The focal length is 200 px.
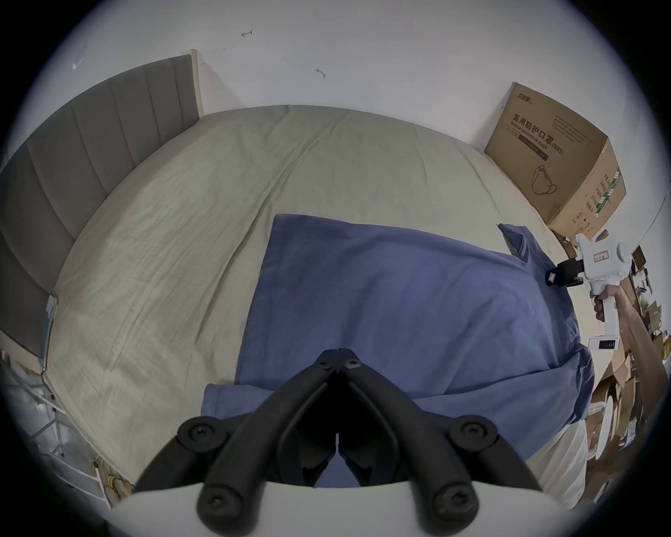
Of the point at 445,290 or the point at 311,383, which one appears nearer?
the point at 311,383

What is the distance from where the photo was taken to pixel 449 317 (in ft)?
0.692

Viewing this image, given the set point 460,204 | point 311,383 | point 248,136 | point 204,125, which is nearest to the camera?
point 311,383

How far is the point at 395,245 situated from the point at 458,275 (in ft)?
0.336

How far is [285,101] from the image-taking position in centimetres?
66.9

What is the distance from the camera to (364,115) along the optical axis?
2.172ft

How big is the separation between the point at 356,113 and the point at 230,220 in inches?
29.71

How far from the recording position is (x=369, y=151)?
1.385 ft

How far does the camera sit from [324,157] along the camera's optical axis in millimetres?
378

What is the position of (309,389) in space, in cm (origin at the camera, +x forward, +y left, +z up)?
(7.2, 1.1, -4.9)

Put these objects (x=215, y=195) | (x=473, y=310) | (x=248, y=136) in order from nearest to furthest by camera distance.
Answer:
(x=473, y=310), (x=215, y=195), (x=248, y=136)

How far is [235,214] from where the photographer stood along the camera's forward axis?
25.9 cm

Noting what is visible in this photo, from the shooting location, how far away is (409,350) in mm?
186

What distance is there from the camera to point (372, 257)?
0.244m

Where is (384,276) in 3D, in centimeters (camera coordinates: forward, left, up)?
(23.2, -5.8, -0.9)

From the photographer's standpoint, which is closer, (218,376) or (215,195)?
(218,376)

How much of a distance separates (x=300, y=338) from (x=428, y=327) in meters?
0.139

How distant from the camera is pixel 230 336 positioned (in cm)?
17.0

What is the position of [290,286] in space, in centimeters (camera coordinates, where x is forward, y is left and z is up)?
(20.9, 4.9, -1.8)

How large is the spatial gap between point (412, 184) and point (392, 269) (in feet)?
0.756

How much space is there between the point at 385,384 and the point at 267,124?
699mm

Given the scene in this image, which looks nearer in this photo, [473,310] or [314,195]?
[473,310]

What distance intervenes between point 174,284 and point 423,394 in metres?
0.301
